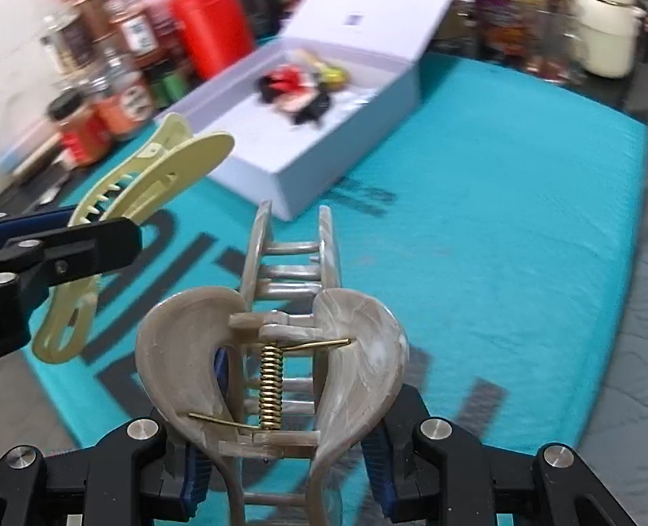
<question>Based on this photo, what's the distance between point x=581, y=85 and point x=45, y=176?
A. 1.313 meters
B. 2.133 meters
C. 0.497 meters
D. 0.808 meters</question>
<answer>D.</answer>
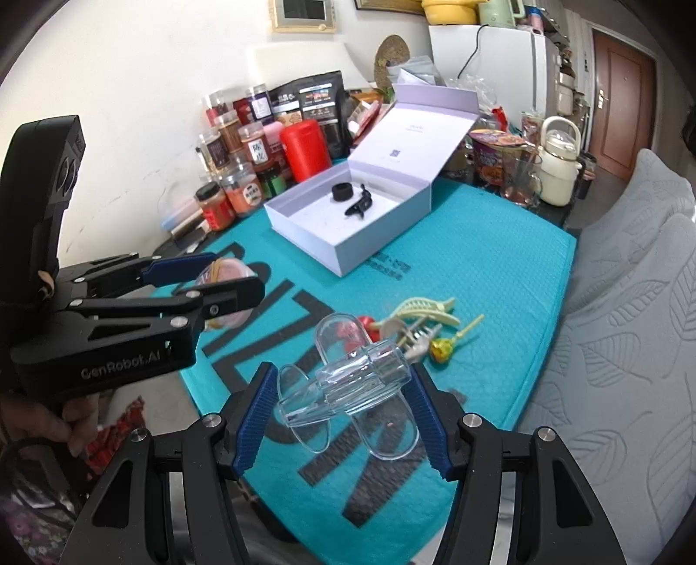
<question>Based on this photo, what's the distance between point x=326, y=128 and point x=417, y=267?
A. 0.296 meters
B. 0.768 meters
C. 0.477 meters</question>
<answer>C.</answer>
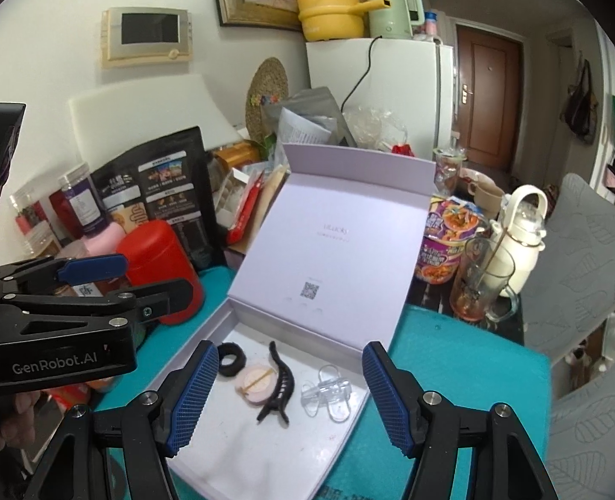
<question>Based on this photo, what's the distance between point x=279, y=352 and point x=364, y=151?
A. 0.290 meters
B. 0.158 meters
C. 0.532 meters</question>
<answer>A.</answer>
